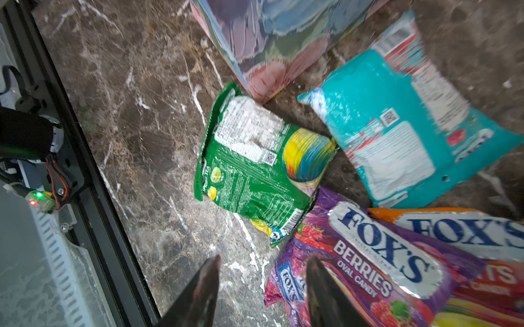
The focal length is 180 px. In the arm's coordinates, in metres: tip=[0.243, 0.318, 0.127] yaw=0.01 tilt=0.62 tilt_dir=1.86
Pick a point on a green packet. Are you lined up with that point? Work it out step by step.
Green packet: pixel (264, 159)
Going straight down, the gripper lands at: (280, 226)
Gap right in the picture: about -0.014 m
Gap up in the picture: about 0.065 m
Picture right, in the arm's axes = (cos(yaw), sin(yaw)) = (cos(0.01), sin(0.01)) = (1.000, 0.010)
Picture up, in the arm's axes = (-sin(yaw), cos(yaw)) = (-0.010, 1.000)
Move = gap right * picture right + gap up * picture up = -0.014 * (1.000, 0.010) + 0.065 * (-0.010, 1.000) = (-0.015, 0.065) m
Target = tip + move = (0.243, 0.318) + (-0.015, 0.065) = (0.228, 0.383) m
Length of the move = sqrt((-0.015)^2 + 0.065^2) = 0.067 m
Lined up (within 0.02 m)? 0.067 >= 0.02, so no
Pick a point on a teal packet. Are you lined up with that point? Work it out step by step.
Teal packet: pixel (417, 141)
Going straight down, the gripper lands at: (280, 226)
Gap right in the picture: about 0.128 m
Gap up in the picture: about 0.079 m
Picture right, in the arm's axes = (cos(yaw), sin(yaw)) = (cos(0.01), sin(0.01)) = (1.000, 0.010)
Picture up, in the arm's axes = (-sin(yaw), cos(yaw)) = (-0.010, 1.000)
Move = gap right * picture right + gap up * picture up = 0.128 * (1.000, 0.010) + 0.079 * (-0.010, 1.000) = (0.127, 0.080) m
Target = tip + move = (0.243, 0.318) + (0.127, 0.080) = (0.370, 0.398) m
Length of the move = sqrt(0.127^2 + 0.080^2) = 0.150 m
Lined up (within 0.02 m)? 0.150 >= 0.02, so no
